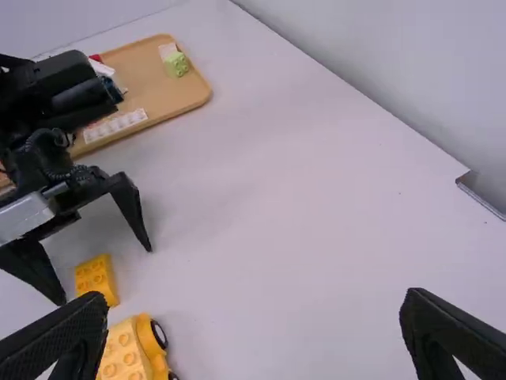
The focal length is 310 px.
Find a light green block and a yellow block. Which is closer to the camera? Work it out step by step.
Light green block: at (176, 63), depth ≈ 52.4 cm
Yellow block: at (93, 273), depth ≈ 31.3 cm
Depths: 31.3 < 52.4
Closer to the camera: yellow block
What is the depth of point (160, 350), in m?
0.257
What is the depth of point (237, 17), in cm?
66.3
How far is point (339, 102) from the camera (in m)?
0.455
